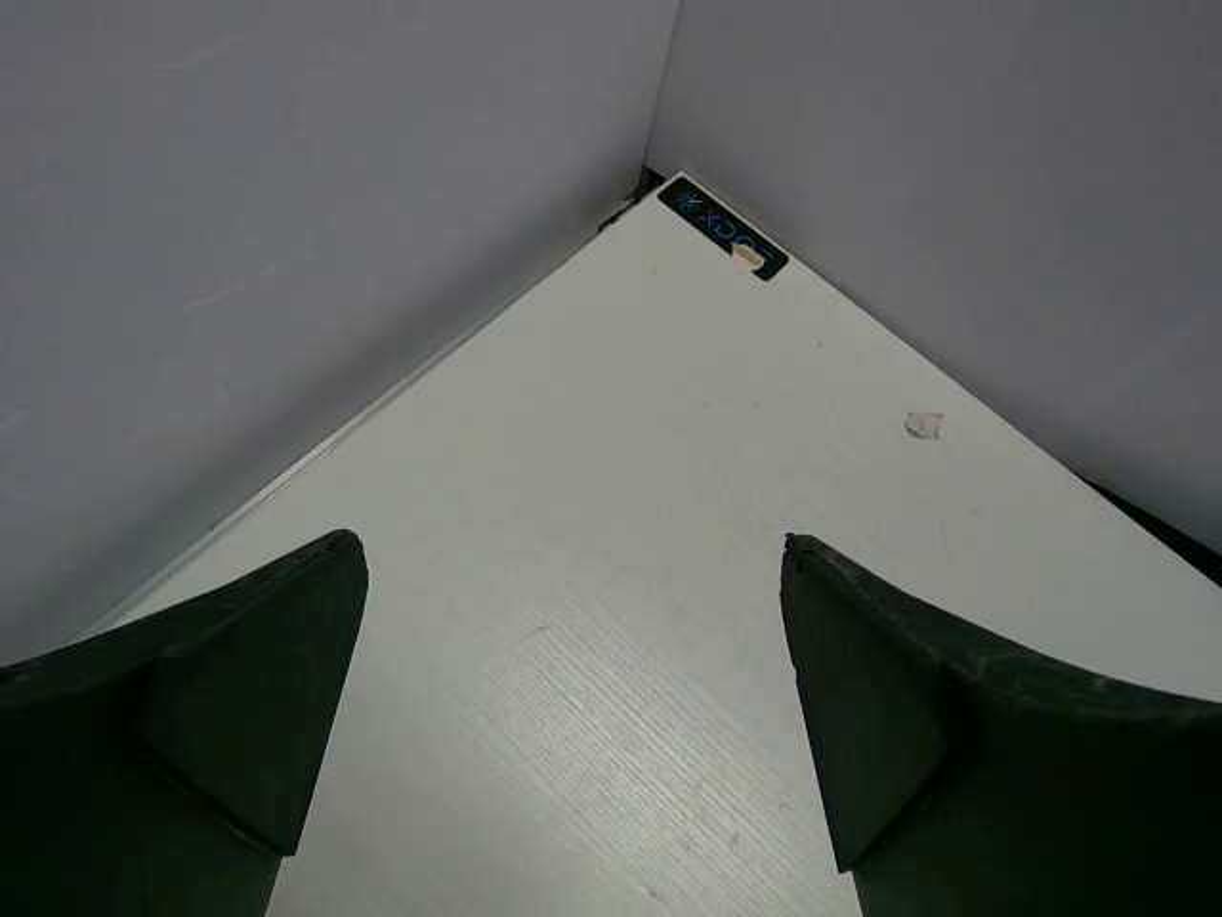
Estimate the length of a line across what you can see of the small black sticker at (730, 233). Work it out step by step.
Physical span ~ 10.9 cm
Edge pixels: (671, 185), (778, 271)
Span in the image = sqrt((778 - 671)**2 + (271 - 185)**2) = 137 px
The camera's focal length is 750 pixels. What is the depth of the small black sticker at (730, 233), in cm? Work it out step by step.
Depth = focal length * physical span / span in the image = 750 * 10.9 / 137 = 59.7 cm
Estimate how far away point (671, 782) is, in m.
0.408
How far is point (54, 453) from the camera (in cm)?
33.5
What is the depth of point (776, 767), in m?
0.419
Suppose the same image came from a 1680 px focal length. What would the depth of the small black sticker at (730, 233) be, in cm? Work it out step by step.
Depth = focal length * physical span / span in the image = 1680 * 10.9 / 137 = 133.7 cm
